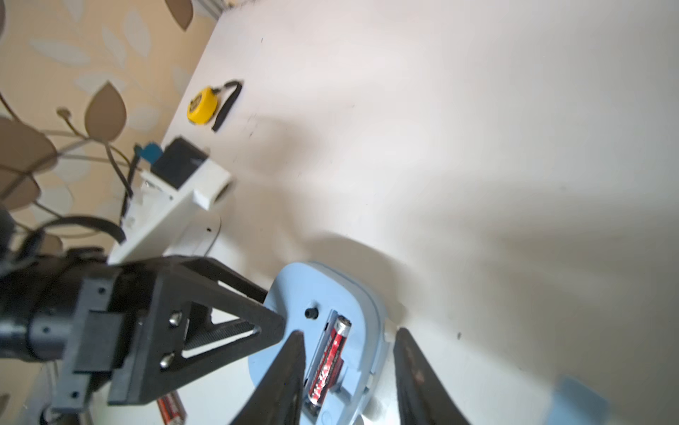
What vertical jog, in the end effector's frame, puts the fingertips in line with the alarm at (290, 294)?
It's 41 mm down in the gripper's frame.
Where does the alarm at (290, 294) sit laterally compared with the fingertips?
About 41 mm to the left.
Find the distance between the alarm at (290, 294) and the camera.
Roughly 172 mm.
